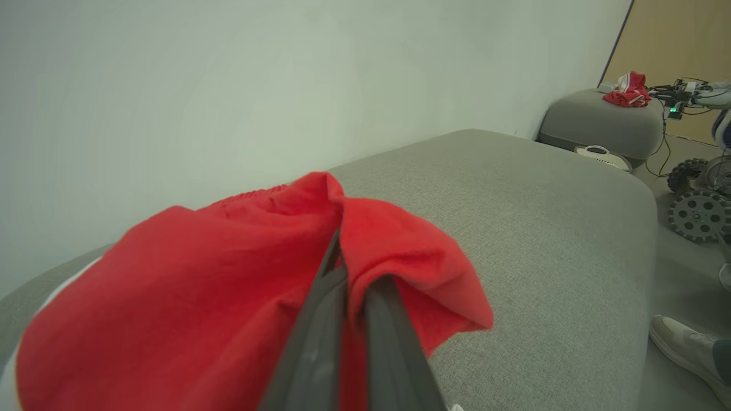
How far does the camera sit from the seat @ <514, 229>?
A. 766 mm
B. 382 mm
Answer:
B
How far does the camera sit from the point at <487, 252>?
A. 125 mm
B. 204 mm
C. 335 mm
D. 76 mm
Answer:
C
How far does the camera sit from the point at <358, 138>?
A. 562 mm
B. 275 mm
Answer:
A
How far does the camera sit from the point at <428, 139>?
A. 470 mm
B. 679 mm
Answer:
B
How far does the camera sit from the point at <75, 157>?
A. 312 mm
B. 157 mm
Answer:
A
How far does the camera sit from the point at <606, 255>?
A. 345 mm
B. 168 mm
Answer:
A
